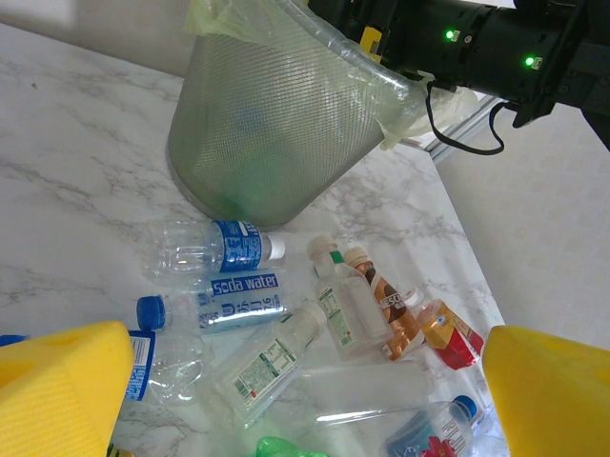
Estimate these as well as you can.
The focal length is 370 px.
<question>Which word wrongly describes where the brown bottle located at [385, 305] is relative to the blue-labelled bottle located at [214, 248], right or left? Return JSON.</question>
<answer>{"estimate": "left"}</answer>
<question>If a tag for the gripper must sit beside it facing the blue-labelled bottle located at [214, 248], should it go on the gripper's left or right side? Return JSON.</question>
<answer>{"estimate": "left"}</answer>
